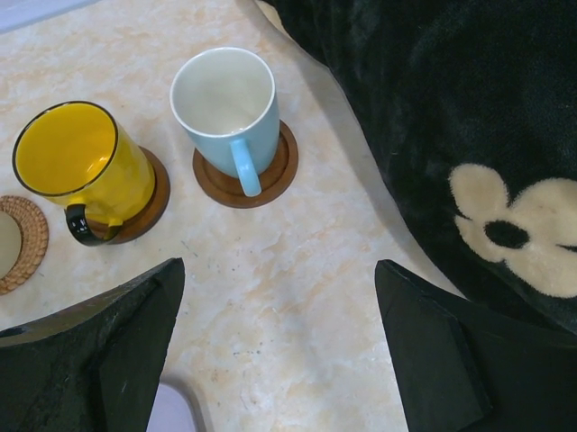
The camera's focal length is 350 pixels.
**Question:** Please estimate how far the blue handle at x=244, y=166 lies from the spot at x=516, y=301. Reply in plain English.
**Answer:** 22.3cm

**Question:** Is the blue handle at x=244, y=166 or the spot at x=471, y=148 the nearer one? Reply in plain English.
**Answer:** The spot at x=471, y=148 is closer to the camera.

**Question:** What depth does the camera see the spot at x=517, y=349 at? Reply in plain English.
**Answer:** I'd estimate 6.0cm.

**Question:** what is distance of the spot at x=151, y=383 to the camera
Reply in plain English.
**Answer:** Somewhere near 11.4cm.

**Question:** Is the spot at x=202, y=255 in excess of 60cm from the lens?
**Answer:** no

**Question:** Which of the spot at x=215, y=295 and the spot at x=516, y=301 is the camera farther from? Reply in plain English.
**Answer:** My answer is the spot at x=215, y=295.

